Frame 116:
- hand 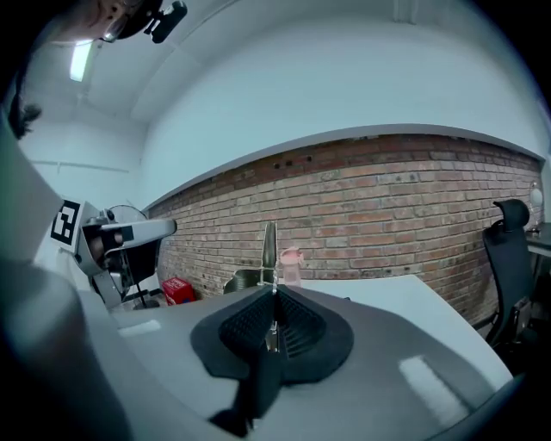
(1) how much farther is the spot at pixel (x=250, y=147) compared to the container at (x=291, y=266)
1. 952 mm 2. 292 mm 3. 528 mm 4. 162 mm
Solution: 4. 162 mm
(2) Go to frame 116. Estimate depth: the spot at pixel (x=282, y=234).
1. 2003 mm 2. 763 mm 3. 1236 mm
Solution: 2. 763 mm
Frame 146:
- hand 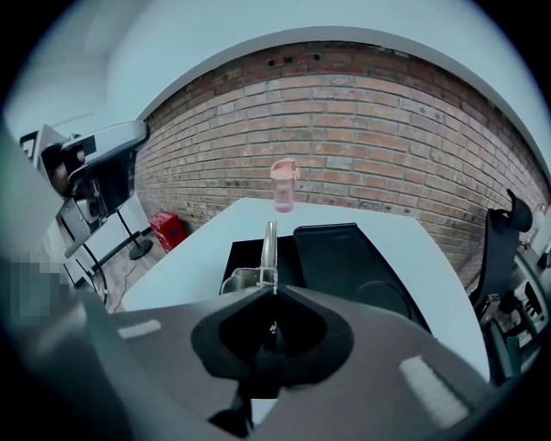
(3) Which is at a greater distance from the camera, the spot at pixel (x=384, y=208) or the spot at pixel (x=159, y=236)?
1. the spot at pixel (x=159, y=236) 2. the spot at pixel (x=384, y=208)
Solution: 1. the spot at pixel (x=159, y=236)
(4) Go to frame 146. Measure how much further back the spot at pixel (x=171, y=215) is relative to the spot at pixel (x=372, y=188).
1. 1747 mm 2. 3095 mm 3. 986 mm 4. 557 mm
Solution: 4. 557 mm
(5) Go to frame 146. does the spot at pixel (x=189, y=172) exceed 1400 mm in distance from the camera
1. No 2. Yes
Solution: 1. No
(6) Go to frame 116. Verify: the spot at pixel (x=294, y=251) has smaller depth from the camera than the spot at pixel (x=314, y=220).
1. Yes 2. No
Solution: 1. Yes
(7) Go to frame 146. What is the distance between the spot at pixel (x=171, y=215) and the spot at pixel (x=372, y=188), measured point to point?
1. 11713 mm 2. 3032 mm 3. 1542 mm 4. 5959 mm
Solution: 3. 1542 mm
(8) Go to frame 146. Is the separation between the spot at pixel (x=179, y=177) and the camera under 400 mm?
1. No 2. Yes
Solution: 1. No
